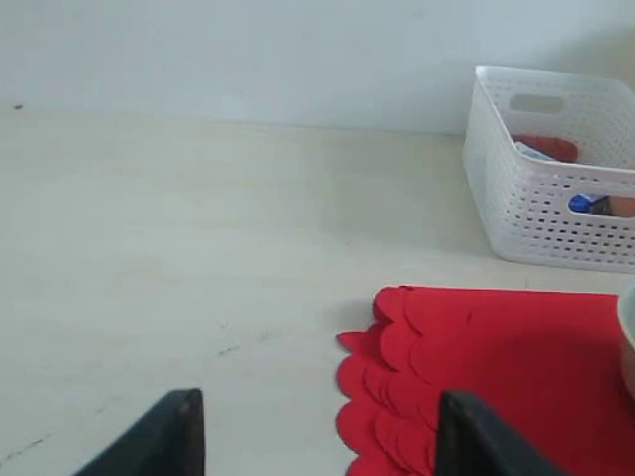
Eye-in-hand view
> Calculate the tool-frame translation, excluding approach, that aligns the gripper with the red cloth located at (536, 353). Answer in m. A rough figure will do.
The gripper should go 0.14 m to the right and 0.11 m down.
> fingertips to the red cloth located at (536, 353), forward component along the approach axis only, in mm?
Something like 246 mm.
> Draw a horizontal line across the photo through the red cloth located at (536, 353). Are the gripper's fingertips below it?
Yes.
